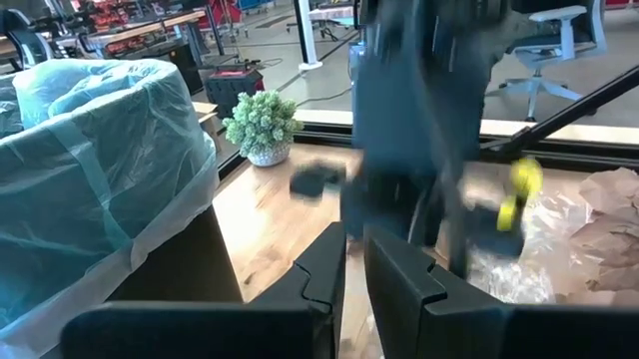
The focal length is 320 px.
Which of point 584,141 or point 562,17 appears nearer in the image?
point 584,141

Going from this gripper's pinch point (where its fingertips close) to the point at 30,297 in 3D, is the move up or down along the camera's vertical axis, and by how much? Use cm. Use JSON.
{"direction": "down", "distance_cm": 4.3}

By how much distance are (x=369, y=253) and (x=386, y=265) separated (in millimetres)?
16

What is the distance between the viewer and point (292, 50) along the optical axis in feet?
15.041

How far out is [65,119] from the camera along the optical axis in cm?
17.6

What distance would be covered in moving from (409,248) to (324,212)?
44.6 cm

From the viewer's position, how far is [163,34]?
3.332 m

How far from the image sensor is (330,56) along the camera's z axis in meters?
4.055

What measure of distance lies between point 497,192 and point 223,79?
8.253 ft

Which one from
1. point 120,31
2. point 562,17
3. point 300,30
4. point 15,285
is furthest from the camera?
point 300,30

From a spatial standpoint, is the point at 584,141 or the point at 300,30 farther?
the point at 300,30

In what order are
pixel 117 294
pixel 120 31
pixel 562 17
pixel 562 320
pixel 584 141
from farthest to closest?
pixel 120 31, pixel 562 17, pixel 584 141, pixel 117 294, pixel 562 320

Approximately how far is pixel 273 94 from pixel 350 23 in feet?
4.959

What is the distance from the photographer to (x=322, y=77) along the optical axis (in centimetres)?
345.2

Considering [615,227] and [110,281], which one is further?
[615,227]

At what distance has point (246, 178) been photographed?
65.0 cm

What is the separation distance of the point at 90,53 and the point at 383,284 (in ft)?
12.440

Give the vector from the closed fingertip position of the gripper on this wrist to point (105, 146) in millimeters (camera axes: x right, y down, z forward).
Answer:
(-140, -41, 83)

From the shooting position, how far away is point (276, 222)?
0.525m

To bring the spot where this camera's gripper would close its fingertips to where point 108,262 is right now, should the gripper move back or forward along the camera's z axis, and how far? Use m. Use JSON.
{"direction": "forward", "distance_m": 0.085}

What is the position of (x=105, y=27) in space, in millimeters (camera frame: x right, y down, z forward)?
(-2042, -1463, 3014)

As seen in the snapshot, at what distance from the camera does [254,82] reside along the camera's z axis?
8.503 ft

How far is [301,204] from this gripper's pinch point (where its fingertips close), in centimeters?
44.7

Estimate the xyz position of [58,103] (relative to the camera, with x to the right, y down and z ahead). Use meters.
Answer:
(-0.213, -0.064, 0.258)

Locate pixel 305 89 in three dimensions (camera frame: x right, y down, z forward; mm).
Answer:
(-168, -931, 3230)

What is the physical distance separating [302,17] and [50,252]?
375.1cm

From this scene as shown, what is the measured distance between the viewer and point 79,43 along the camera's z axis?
291.3cm
